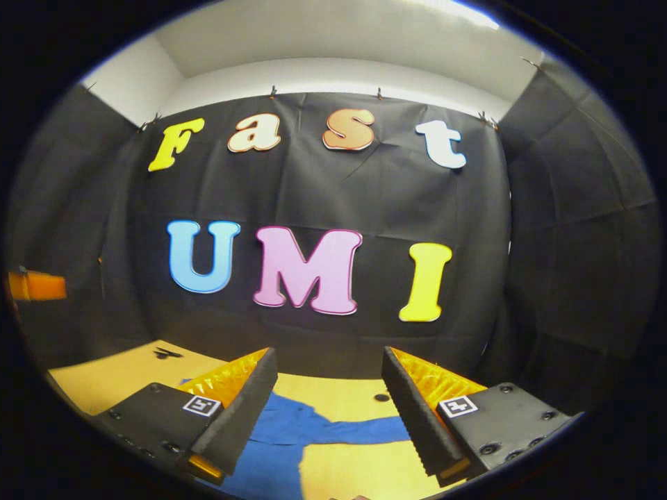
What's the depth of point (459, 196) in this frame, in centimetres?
The camera is 70.0 cm from point (459, 196).
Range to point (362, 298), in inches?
About 27.6 in.
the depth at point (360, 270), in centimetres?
Somewhere near 70.6 cm.
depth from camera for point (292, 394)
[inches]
22.2 in or so.
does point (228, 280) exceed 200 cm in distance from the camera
Nope.
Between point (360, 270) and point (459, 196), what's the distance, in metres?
That's roughly 0.484 m.
